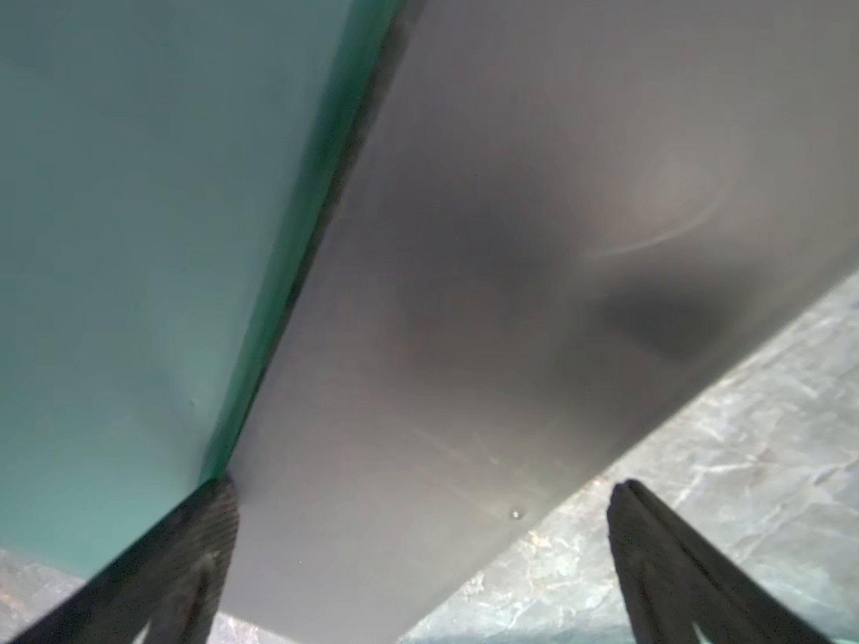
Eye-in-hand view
To bring the tool in line with the black case located at (523, 242), nudge it right.
Aligning the claw with the green case located at (61, 210) in the gripper's own frame takes 56 millimetres to the left and 69 millimetres up.
